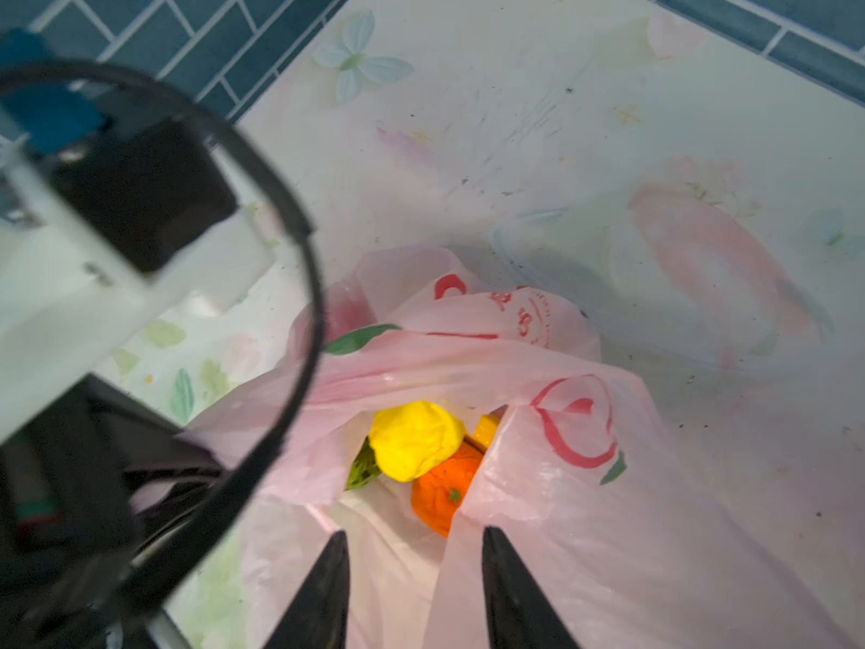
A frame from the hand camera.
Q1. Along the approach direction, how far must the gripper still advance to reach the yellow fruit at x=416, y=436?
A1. About 12.0 centimetres along the axis.

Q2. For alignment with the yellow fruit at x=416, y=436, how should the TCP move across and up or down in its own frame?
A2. Go 0.5 centimetres right and 6.9 centimetres down.

